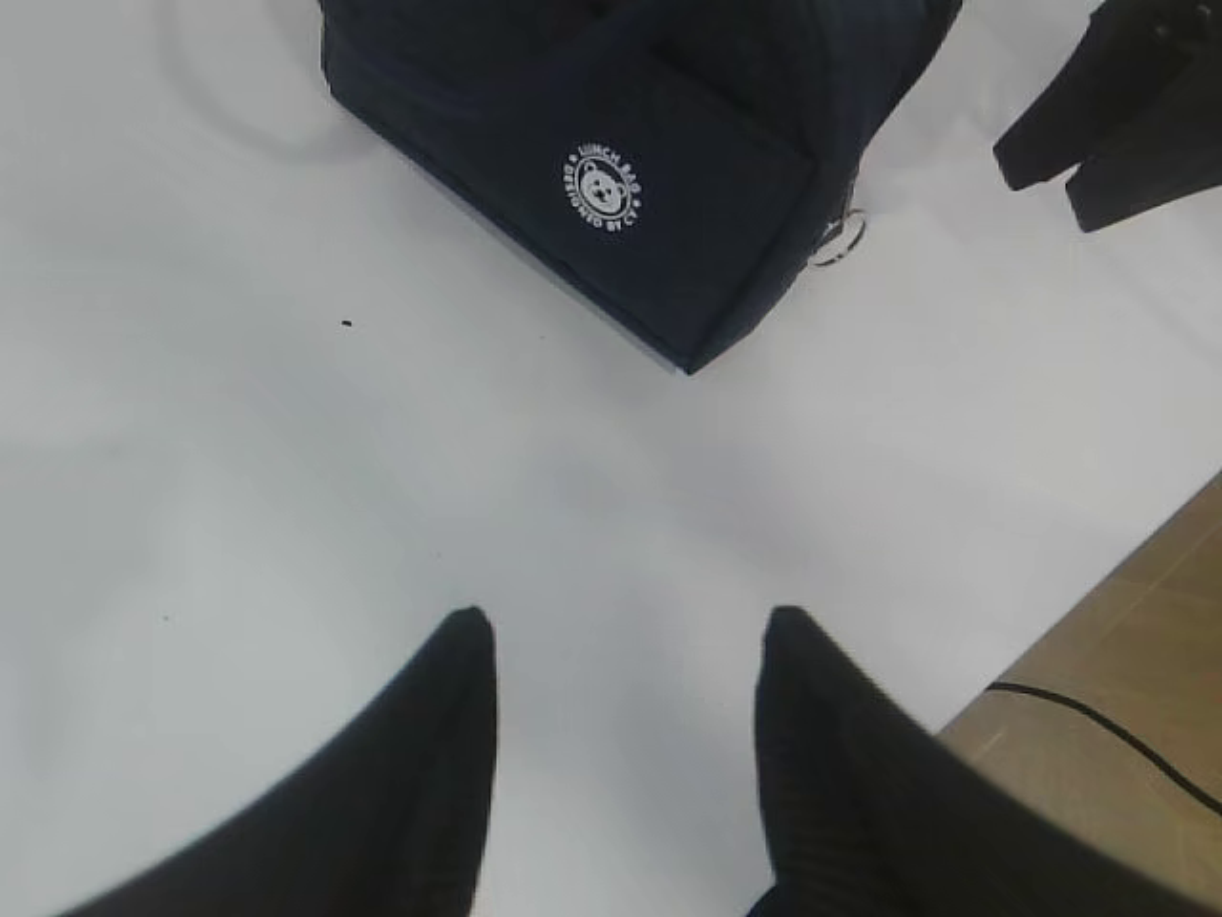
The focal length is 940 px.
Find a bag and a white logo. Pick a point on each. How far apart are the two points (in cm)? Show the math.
Bag: pixel (669, 148), depth: about 31.4 cm
White logo: pixel (600, 182), depth: about 34.2 cm
Difference in the image plane: about 2.4 cm
Depth difference = 34.2 - 31.4 = 2.8 cm
Straight-line distance = sqrt(difference in the image plane^2 + depth difference^2) = sqrt(2.4^2 + 2.8^2) = 3.7 cm
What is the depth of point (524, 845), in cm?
33.0
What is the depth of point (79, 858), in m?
0.306
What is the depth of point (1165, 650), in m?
1.209
